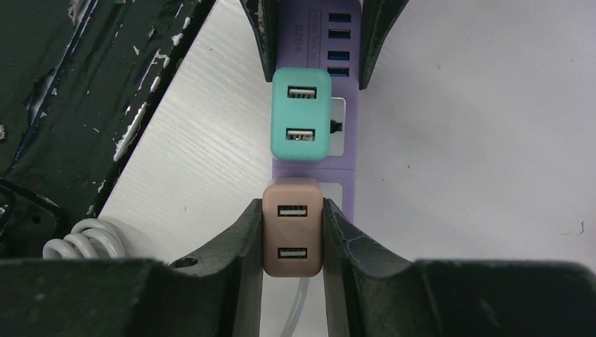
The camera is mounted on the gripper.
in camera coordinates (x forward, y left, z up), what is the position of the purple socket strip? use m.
(0.171, -0.006, 0.083)
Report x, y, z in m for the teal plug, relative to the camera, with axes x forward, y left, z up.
(0.129, -0.002, 0.027)
